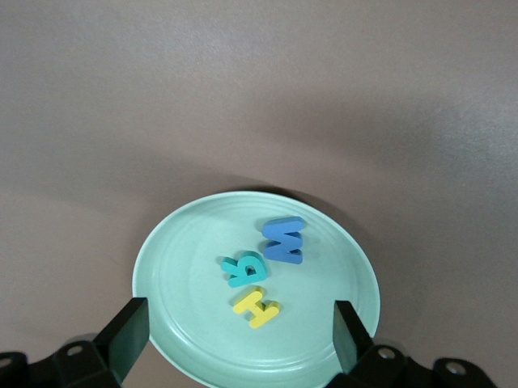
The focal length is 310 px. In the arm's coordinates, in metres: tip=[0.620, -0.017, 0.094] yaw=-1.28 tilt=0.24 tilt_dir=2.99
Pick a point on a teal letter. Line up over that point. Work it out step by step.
Teal letter: pixel (244, 270)
Going straight down, the gripper lands at: (260, 238)
Offset right in the picture ≈ -0.014 m
Offset up in the picture ≈ -0.027 m
Picture right, in the arm's axes = (cos(yaw), sin(yaw)) = (cos(-1.28), sin(-1.28)) = (0.287, -0.958)
Picture up, in the arm's axes = (-sin(yaw), cos(yaw)) = (0.958, 0.287)
Move = offset right · picture right + offset up · picture up = -0.014 · (0.287, -0.958) + (-0.027) · (0.958, 0.287) = (-0.030, 0.006) m
Goal = tip + move = (0.620, -0.017) + (-0.030, 0.006) = (0.590, -0.011) m
Distance to move = √((-0.030)² + 0.006²) = 0.031 m
Already lined up (within 0.02 m)? 0.031 ≥ 0.02, so no
